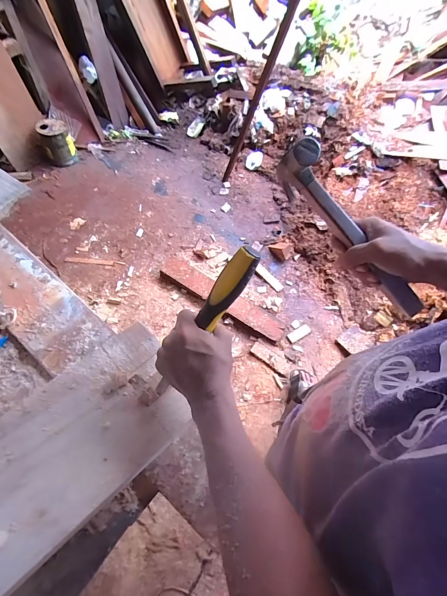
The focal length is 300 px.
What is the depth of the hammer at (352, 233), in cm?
38.0
